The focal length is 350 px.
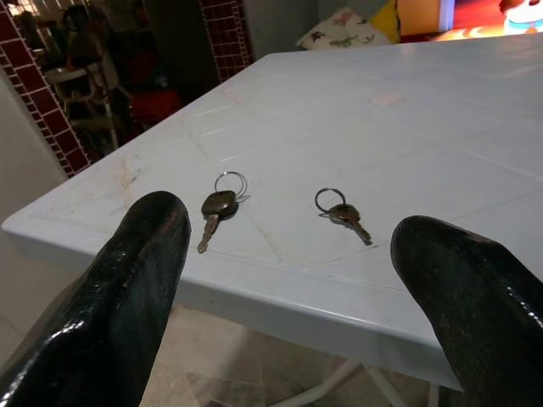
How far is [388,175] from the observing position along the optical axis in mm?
344

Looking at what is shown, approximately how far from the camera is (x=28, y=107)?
777mm

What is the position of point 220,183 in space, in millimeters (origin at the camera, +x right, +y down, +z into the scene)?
(-59, -23, 395)

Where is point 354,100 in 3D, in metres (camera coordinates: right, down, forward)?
(0.130, -0.163, 0.545)

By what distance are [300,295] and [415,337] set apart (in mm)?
76

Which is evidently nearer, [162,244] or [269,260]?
[162,244]

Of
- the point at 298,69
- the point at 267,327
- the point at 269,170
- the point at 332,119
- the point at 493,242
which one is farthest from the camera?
the point at 298,69

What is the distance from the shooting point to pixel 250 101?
2.143 ft

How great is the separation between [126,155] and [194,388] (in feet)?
2.392

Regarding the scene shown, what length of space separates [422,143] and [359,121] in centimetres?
10.8

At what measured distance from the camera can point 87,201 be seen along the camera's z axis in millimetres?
427

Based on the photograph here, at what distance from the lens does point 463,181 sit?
31.4 centimetres

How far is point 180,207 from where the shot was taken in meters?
0.097

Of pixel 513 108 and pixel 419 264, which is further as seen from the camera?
pixel 513 108

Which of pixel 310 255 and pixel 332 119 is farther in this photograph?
pixel 332 119

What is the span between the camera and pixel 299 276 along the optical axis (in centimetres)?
25.5

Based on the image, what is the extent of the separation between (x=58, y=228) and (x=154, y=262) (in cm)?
37.5

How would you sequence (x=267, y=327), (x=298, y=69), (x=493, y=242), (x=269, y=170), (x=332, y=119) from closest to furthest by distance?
(x=493, y=242) → (x=267, y=327) → (x=269, y=170) → (x=332, y=119) → (x=298, y=69)

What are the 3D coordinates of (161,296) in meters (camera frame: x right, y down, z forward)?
(-0.026, 0.022, 0.081)

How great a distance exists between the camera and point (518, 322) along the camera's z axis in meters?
0.061

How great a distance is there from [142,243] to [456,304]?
0.231ft

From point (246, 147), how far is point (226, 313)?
0.822ft

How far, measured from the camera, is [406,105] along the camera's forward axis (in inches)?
19.18
